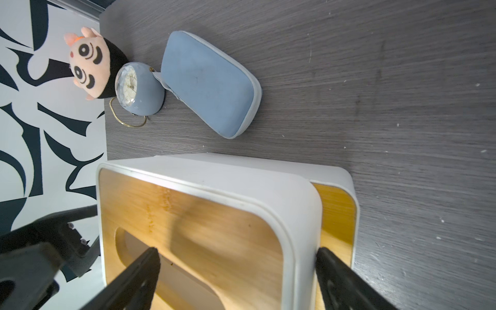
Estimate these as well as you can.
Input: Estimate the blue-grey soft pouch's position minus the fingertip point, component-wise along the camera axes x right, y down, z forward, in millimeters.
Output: (-41, -142, 127)
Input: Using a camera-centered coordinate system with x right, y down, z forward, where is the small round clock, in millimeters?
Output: (-167, -102, 295)
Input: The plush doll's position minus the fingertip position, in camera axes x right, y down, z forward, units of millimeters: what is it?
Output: (-268, -223, 232)
